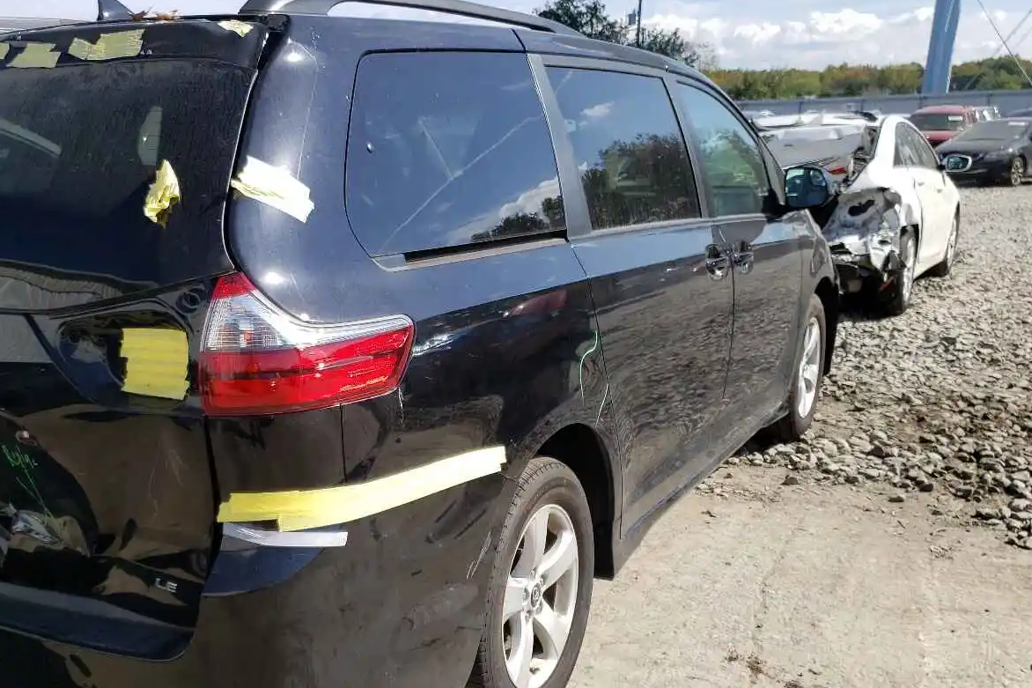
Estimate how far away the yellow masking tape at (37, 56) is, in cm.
265.4
